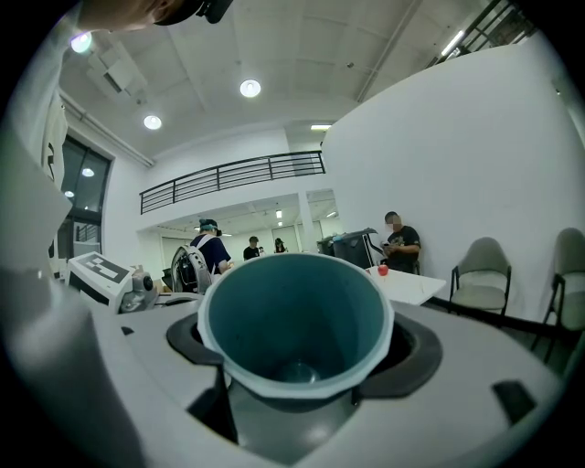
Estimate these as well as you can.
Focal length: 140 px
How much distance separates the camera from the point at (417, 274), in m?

1.23 metres.

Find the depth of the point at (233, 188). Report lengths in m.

3.33 metres.

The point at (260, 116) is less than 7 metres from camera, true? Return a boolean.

True

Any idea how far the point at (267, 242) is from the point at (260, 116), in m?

5.03 metres.

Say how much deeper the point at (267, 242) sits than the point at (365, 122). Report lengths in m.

4.72 metres.

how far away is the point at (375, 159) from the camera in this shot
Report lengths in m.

1.78 metres.

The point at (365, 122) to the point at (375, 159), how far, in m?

0.64 metres.

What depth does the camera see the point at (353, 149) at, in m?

2.24 metres.

